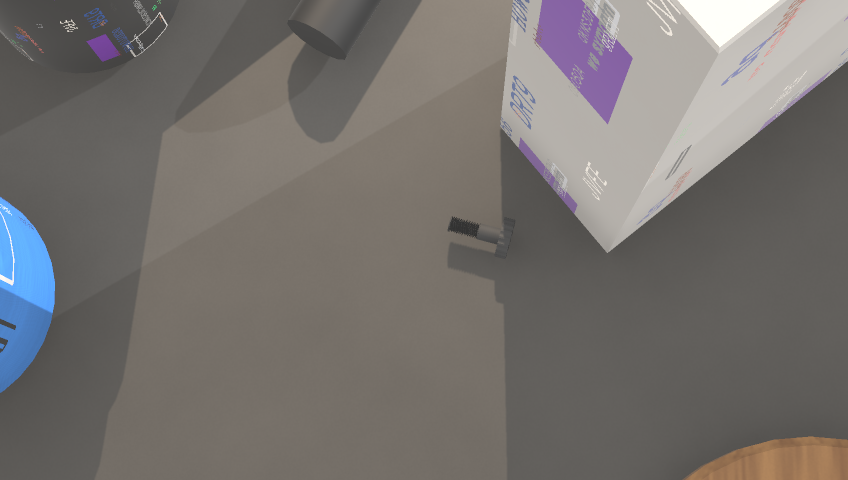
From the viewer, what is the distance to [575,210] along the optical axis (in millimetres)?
468

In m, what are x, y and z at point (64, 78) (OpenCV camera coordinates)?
(-0.133, -0.060, 0.490)

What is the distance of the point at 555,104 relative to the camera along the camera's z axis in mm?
398

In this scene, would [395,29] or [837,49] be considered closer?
[837,49]

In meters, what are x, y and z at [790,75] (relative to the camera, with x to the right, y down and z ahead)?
(0.109, -0.049, 0.393)

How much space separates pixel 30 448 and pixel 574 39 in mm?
248

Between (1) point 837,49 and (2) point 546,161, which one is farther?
(2) point 546,161

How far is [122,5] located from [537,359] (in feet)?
0.61

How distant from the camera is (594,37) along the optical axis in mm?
326

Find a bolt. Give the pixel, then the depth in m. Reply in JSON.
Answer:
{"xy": [486, 233], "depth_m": 0.464}

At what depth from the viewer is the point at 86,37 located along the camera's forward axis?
17.82 inches

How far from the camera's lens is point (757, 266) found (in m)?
0.47

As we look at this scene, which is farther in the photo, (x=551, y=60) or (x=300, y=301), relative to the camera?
(x=300, y=301)

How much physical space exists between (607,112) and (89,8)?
181 mm

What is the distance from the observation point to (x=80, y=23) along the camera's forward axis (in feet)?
1.45

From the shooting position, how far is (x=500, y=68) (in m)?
0.49

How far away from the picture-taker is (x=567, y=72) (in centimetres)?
36.5

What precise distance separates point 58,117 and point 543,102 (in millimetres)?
189
